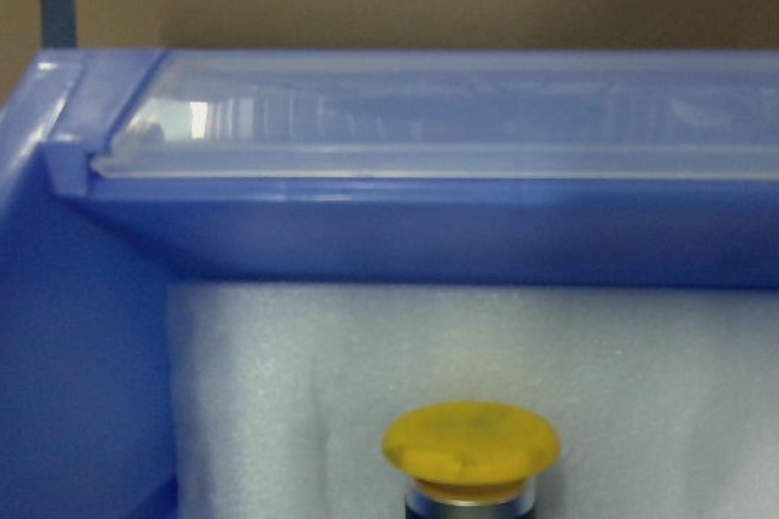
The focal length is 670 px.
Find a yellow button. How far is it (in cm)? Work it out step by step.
Position in the image: (455, 444)
Opposite edges: (384, 443), (559, 443)
Span in the image = 559 - 384 = 175 px
Actual span ≈ 3.7 cm
Depth = focal length · actual span / span in the image = 670 · 3.7 / 175 = 14.2 cm
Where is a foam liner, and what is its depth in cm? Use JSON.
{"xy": [704, 408], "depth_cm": 16.5}
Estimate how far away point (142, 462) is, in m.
0.160
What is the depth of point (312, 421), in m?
0.170
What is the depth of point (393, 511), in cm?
17.3
